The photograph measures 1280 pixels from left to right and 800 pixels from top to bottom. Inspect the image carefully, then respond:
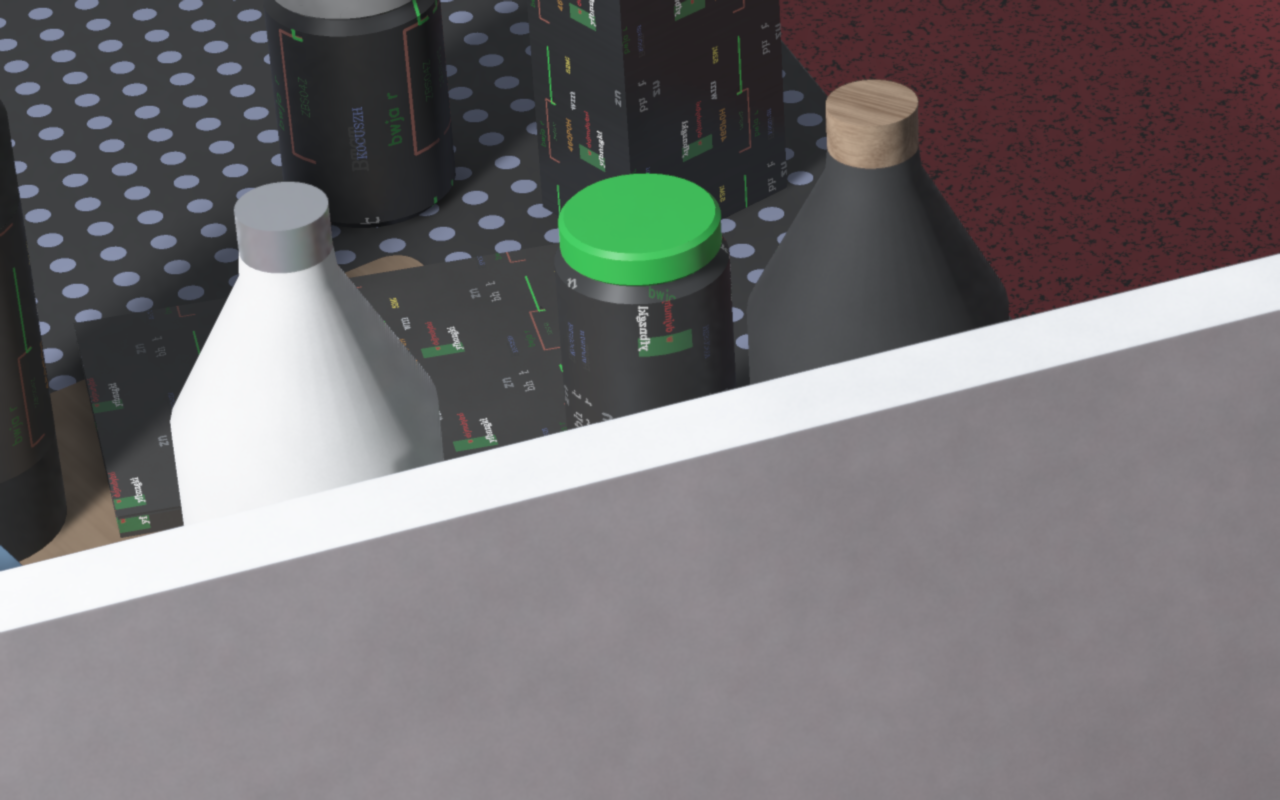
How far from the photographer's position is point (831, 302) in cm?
147.8

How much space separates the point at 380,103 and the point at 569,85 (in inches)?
3.32

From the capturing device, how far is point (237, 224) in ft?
4.70

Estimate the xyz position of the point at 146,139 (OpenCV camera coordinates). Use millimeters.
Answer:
(-230, -121, 2099)

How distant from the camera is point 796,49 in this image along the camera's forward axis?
3.62 m

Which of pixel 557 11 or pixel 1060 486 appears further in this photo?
pixel 557 11

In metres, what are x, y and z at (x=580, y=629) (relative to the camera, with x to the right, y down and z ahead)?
(-0.013, 0.048, 0.947)

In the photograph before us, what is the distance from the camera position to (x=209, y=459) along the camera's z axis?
1.45 meters

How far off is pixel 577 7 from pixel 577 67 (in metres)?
0.03

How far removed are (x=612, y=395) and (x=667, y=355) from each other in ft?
0.10

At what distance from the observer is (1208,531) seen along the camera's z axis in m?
0.99

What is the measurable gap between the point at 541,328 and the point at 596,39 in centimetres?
12.8

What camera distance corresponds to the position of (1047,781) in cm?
101.7

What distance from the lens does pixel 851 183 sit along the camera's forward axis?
1471 millimetres

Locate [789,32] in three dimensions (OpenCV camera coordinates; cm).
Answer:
(12.1, -29.7, 364.2)

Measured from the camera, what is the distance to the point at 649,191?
5.786ft

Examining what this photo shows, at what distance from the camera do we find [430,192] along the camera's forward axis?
2020 mm

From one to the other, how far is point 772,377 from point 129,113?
0.69m

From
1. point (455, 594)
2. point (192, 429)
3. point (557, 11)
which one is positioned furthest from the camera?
point (557, 11)

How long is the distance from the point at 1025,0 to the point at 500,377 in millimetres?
1837

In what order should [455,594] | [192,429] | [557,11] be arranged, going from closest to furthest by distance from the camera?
[455,594], [192,429], [557,11]

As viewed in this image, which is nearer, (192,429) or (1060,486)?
(1060,486)
